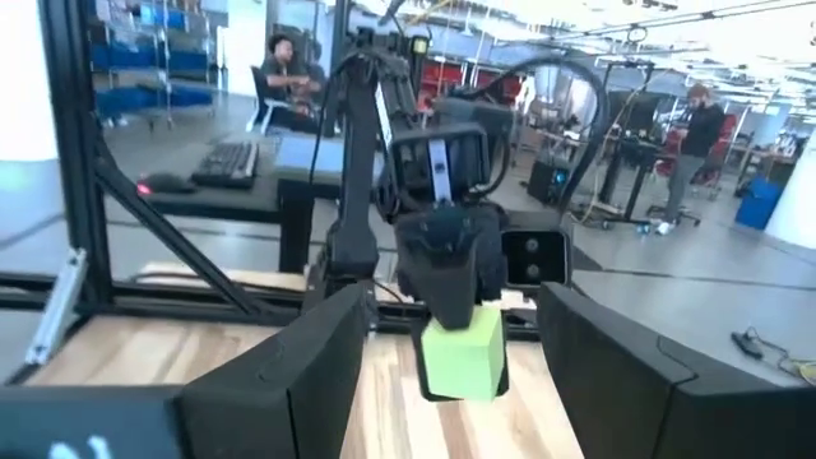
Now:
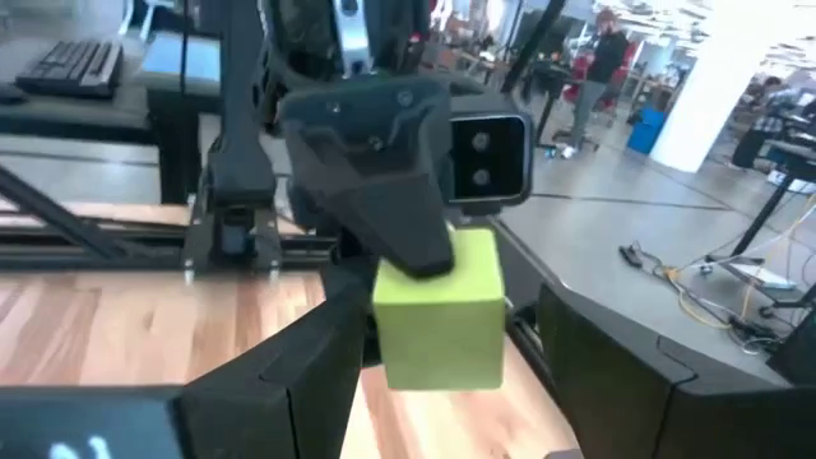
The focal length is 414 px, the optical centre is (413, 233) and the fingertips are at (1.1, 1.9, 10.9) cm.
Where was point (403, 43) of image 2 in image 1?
[471, 187]
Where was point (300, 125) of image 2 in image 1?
[404, 234]
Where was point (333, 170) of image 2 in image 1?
[418, 265]
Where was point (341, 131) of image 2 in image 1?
[427, 239]
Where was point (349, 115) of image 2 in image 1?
[433, 231]
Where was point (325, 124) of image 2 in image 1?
[418, 234]
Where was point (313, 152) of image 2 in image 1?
[408, 252]
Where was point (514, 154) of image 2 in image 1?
[557, 255]
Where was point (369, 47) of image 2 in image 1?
[450, 190]
